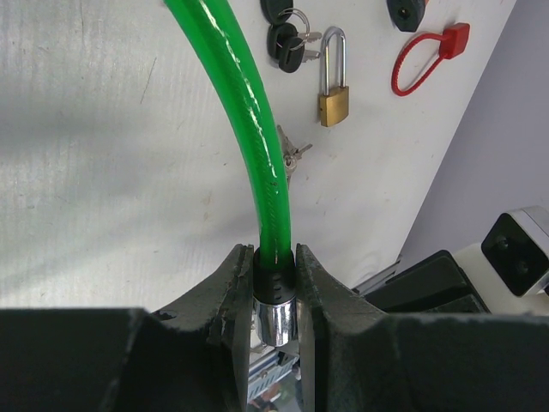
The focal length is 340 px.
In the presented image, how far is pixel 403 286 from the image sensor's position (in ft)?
0.711

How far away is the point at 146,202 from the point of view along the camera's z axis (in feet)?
0.656

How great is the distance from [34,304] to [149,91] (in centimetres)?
12.8

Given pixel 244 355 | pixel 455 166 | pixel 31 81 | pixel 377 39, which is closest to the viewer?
pixel 244 355

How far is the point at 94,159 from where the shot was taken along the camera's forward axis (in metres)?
0.167

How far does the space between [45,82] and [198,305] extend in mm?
123

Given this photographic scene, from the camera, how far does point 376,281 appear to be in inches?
26.56

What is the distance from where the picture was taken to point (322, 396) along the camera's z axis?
69 mm

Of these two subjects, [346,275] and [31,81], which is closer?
[31,81]

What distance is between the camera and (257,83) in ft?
0.296

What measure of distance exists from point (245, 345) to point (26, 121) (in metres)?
0.129

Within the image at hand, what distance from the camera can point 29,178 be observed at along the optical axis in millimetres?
149

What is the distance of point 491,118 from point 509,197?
5.88 inches

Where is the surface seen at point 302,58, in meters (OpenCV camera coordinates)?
(0.019, -0.102, 0.228)

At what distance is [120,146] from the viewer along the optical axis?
0.173 m

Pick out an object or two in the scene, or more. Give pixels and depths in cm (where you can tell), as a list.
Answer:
- green cable lock [244,112]
- brass padlock [334,100]: 27.3 cm

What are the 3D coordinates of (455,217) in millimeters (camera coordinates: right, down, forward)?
(362, 17, 668)

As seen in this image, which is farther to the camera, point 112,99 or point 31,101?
point 112,99
